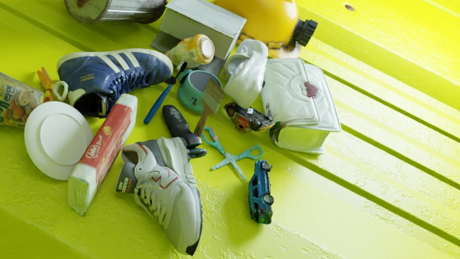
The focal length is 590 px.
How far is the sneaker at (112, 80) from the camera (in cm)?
109.7
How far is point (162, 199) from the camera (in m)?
0.91
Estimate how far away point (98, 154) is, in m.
0.96
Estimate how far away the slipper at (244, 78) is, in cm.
123.5
